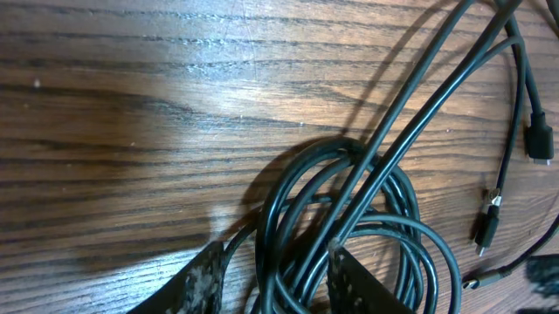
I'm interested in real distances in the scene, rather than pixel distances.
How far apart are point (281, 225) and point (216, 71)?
5.9 cm

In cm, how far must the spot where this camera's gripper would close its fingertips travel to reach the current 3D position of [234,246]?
1.9

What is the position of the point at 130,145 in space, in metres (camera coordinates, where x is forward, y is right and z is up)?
(0.084, -0.045, 0.004)

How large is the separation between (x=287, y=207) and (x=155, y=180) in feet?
0.16

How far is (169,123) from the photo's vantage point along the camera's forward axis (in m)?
0.09

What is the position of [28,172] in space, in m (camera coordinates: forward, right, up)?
(0.075, -0.067, -0.004)

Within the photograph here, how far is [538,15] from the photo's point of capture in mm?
161

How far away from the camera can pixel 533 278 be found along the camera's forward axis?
16.7 cm

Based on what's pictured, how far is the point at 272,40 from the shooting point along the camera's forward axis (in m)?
0.10

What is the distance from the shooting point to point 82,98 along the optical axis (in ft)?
0.25

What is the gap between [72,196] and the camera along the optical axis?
8.1 centimetres

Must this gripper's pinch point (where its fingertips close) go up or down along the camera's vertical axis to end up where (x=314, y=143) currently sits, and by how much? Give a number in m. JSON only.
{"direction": "up", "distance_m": 0.039}

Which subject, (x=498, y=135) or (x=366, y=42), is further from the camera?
(x=498, y=135)

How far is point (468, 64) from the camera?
123mm

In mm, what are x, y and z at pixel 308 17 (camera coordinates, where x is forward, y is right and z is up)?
(99, 10, 50)

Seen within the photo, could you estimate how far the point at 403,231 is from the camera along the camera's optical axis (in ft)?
0.44

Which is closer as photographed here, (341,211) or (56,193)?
(56,193)

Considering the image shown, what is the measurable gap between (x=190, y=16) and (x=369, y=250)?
0.427 ft

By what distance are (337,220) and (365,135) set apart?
0.04m

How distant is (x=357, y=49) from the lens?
11.1 centimetres

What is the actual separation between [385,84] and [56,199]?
12.5 cm

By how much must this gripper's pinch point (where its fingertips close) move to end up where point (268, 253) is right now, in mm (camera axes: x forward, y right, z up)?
(9, -3, -1)

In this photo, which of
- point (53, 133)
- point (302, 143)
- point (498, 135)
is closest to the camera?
point (53, 133)

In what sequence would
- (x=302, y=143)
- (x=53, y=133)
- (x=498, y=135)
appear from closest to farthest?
(x=53, y=133)
(x=302, y=143)
(x=498, y=135)

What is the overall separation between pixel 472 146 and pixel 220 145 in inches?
5.82

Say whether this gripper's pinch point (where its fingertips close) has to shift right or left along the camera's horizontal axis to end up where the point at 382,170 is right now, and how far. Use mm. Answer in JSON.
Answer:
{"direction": "right", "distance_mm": 42}

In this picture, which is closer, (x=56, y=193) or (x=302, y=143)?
(x=56, y=193)
